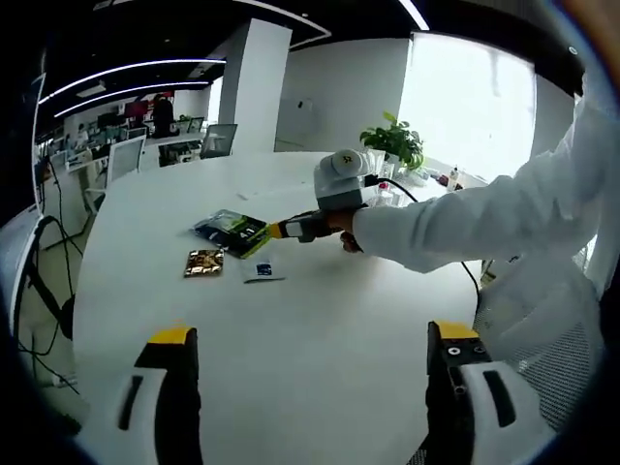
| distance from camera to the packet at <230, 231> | 37 cm. |
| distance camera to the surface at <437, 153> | 201 cm. |
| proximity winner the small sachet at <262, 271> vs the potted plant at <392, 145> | The small sachet. |
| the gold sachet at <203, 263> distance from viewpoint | 29 cm. |
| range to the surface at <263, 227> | 40 cm. |
